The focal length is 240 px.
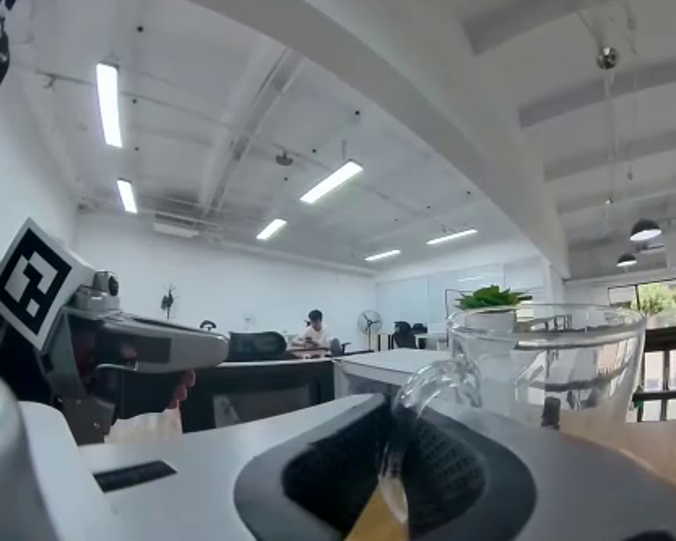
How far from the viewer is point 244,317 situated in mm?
5929

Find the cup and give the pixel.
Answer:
(558, 366)

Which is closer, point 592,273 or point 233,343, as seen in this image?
point 233,343

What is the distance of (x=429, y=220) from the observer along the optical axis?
5.712 m

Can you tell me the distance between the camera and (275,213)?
230.93 inches

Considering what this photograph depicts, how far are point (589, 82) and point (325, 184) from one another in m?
3.796

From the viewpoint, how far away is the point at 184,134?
10.430 feet

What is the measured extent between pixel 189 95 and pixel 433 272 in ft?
20.496

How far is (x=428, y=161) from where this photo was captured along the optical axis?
3.875m

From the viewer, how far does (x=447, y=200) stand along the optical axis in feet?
16.794

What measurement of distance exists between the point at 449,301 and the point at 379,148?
3.513m

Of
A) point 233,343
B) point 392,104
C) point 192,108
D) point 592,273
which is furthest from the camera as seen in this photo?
point 592,273

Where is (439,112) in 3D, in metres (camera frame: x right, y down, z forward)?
(0.517, -0.871, 1.128)

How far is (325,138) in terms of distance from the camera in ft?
11.585

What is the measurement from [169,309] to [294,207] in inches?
142.69

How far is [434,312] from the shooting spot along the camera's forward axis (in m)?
6.107

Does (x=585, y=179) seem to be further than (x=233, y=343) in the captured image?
Yes

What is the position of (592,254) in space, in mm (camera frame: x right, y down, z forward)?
(6683, -473, 4400)
